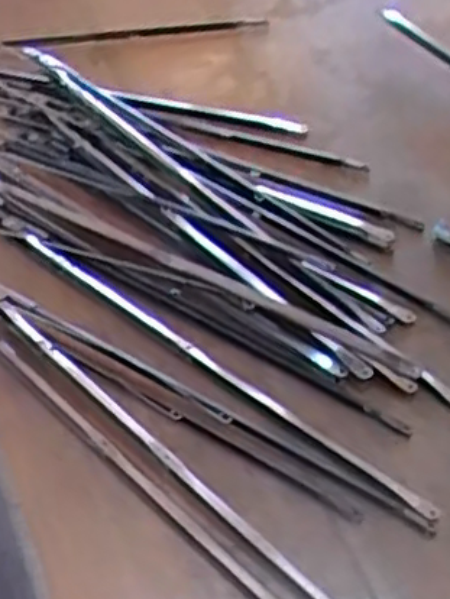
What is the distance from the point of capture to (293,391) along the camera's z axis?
0.872 ft

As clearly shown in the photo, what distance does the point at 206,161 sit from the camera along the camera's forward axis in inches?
13.09

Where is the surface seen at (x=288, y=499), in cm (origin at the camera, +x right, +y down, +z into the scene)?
(1.9, 5.8, 24.4)

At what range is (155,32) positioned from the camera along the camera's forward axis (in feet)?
1.29

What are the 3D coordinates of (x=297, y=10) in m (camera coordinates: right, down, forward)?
(0.032, -0.129, 0.409)

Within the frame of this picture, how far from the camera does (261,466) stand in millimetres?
250

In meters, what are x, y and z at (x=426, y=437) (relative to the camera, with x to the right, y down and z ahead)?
(0.060, 0.041, 0.256)

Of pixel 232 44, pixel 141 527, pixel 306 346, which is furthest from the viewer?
pixel 232 44

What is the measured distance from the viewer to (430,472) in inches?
9.73

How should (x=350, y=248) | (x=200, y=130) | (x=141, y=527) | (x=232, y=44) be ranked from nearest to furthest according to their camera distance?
(x=141, y=527), (x=350, y=248), (x=200, y=130), (x=232, y=44)

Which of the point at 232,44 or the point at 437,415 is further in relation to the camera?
the point at 232,44

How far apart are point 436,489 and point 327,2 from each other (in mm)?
252

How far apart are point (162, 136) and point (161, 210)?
4.2 cm

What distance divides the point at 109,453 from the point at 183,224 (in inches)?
3.53

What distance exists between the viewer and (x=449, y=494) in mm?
243

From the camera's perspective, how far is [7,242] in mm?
315

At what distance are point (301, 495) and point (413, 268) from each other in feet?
0.32

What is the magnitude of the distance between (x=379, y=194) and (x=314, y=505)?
0.437 feet

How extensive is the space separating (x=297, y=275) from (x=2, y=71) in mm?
168

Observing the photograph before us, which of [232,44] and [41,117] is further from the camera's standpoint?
[232,44]

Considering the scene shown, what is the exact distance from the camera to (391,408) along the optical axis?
0.26 m

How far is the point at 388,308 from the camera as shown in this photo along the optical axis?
28.8cm

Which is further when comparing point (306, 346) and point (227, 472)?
point (306, 346)
